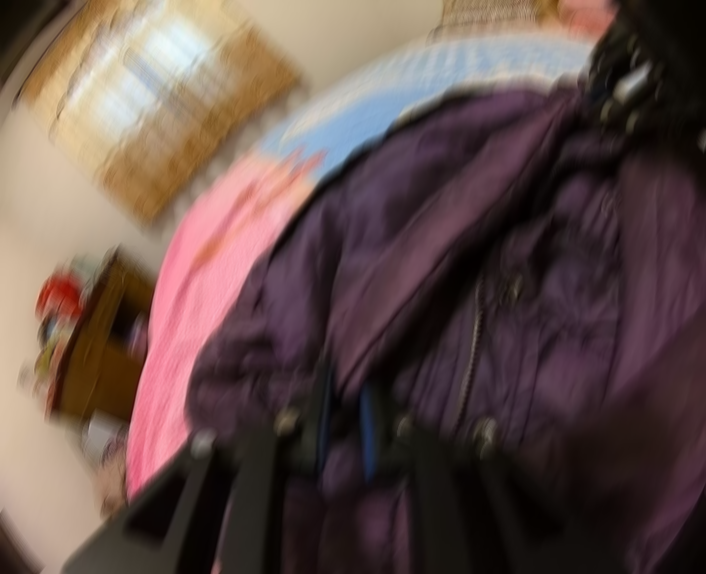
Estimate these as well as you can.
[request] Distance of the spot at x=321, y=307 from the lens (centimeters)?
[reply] 13.2 centimetres
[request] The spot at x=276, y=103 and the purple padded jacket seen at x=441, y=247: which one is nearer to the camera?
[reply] the purple padded jacket seen at x=441, y=247
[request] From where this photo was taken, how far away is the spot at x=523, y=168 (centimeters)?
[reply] 9.6 centimetres
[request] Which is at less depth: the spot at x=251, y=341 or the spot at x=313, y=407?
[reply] the spot at x=313, y=407
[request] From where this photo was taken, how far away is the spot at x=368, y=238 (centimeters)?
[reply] 13.7 centimetres
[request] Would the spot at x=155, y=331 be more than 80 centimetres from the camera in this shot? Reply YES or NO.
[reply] NO
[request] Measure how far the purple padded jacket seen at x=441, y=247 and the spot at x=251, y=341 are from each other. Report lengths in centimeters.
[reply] 11.3 centimetres
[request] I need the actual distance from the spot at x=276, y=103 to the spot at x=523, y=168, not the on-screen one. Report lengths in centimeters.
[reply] 192.7 centimetres
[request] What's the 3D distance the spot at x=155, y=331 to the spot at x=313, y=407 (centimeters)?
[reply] 43.0 centimetres
